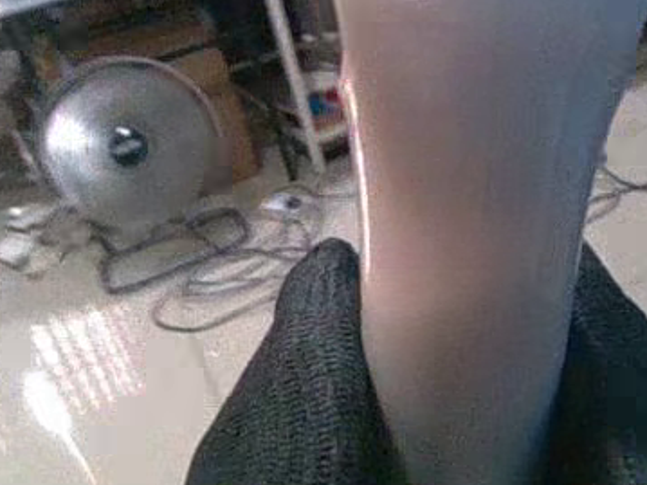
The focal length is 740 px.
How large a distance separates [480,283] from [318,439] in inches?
0.72

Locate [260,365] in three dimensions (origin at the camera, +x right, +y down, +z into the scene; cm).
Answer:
(-0.6, 1.2, 7.3)

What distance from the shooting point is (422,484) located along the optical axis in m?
0.071

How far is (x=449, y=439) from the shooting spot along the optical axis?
0.067 meters

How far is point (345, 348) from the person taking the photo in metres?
0.068

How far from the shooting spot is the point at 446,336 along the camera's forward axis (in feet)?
0.200

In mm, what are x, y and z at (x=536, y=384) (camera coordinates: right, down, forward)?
(19, 13, 65)

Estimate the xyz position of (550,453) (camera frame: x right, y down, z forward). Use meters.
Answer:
(0.023, 0.021, 0.073)

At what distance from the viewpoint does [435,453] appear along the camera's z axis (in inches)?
2.68

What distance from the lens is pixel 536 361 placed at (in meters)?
0.064

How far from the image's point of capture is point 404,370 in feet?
0.212

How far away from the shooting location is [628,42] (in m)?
0.064

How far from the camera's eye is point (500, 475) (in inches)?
2.76
